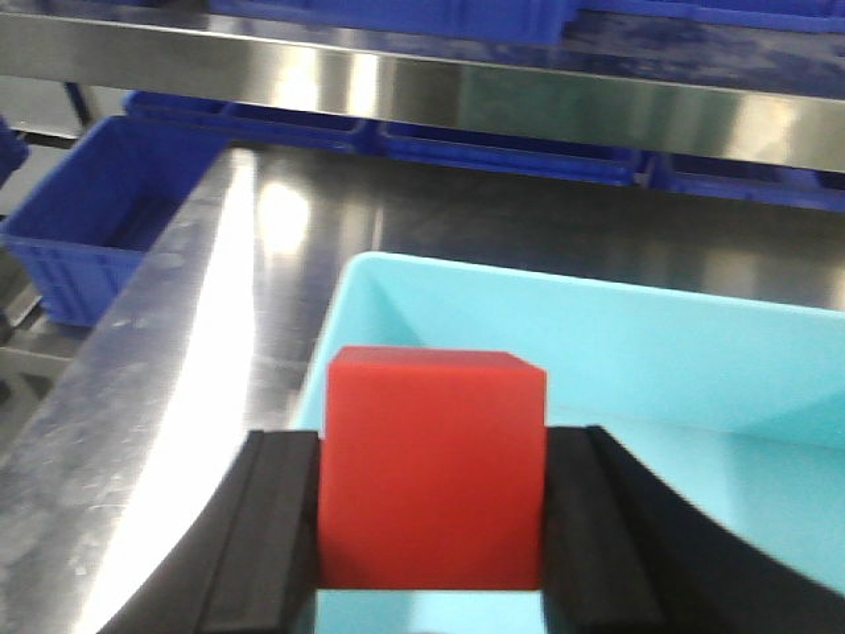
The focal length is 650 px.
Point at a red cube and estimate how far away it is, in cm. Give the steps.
Position in the image: (432, 465)
Opposite edges: (431, 349), (431, 588)
Size in pixels = 588 − 349 = 239 px
True size ≈ 3.8 cm
Depth = focal length × true size / size in pixels = 650 × 3.8 / 239 = 10.3 cm
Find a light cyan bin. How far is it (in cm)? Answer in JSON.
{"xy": [720, 390], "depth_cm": 37.2}
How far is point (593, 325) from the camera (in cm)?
35.5
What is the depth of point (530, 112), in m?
0.53
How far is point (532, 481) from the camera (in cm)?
10.4
